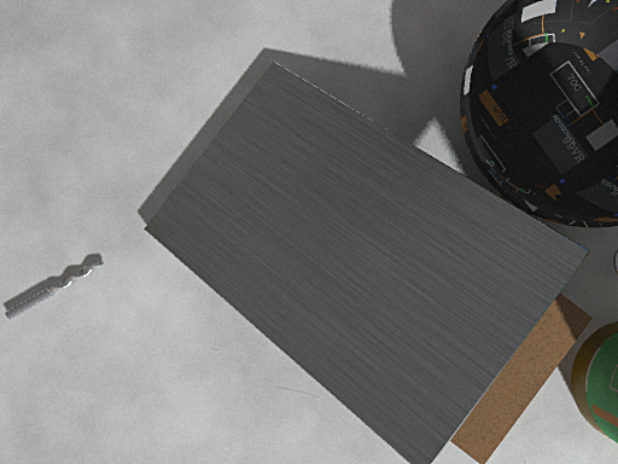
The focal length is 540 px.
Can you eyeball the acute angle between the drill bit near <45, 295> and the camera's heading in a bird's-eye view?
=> roughly 58°
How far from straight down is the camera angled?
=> roughly 2°
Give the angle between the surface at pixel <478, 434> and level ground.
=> roughly 0°
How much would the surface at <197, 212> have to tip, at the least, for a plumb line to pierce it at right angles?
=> roughly 21°
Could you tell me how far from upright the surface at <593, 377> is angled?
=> roughly 0°
